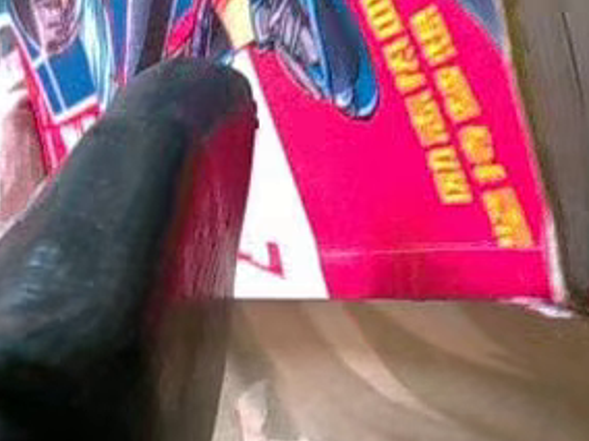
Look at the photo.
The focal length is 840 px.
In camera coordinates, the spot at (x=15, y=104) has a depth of 27 cm.
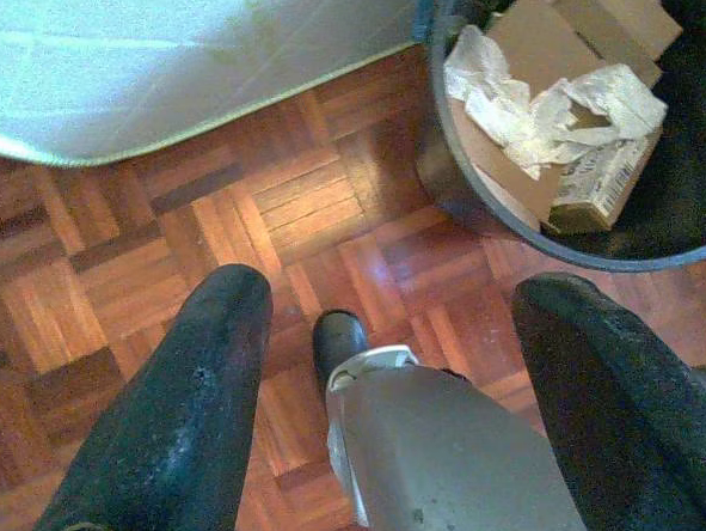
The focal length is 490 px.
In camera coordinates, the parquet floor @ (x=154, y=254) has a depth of 62 cm.
